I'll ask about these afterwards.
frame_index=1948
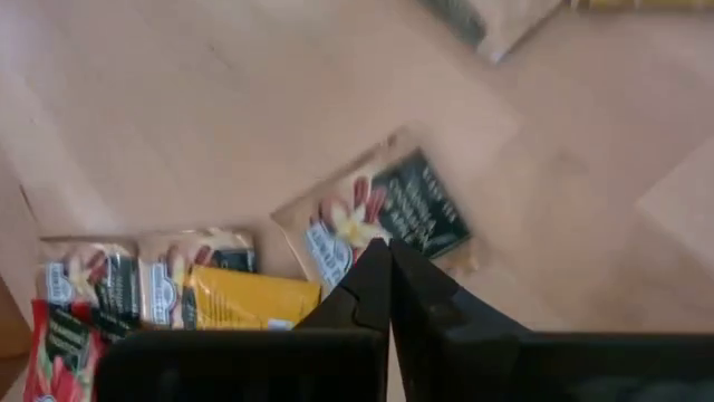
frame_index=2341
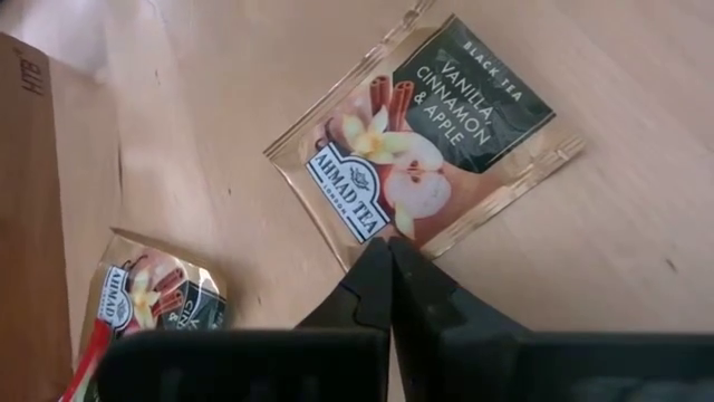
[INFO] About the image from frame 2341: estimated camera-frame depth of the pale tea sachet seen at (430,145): 11.2 centimeters
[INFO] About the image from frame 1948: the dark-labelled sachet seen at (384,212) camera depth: 15.7 centimeters
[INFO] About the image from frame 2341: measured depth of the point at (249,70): 15.4 centimeters
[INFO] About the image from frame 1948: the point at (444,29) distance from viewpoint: 15.9 centimeters
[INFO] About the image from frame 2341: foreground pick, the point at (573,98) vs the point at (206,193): the point at (573,98)
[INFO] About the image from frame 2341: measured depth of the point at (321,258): 12.0 centimeters
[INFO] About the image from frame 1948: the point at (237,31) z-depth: 19.6 centimeters
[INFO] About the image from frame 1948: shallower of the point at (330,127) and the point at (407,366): the point at (407,366)
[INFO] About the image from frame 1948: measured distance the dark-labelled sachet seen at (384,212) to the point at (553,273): 7.0 centimeters
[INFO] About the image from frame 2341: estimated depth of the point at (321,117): 13.2 centimeters
